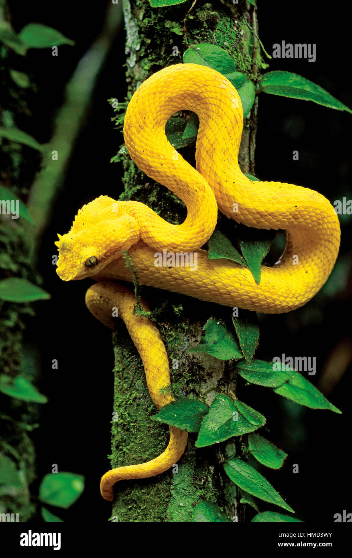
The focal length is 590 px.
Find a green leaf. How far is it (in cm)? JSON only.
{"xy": [253, 483], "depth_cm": 22.2}
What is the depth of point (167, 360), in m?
0.23
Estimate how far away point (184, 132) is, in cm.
22.4
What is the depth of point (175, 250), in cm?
22.0
